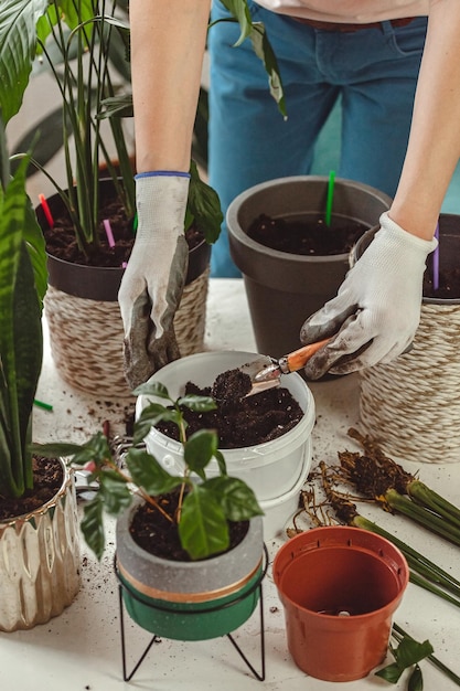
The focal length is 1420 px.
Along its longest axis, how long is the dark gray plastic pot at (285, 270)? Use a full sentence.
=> End to end, the dark gray plastic pot at (285, 270) spans about 0.7 ft.
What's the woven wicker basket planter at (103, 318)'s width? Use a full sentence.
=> From the image, the width of the woven wicker basket planter at (103, 318) is estimated at 0.6 ft.
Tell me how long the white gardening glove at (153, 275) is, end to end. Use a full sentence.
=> The longest measurement of the white gardening glove at (153, 275) is around 0.8 ft.
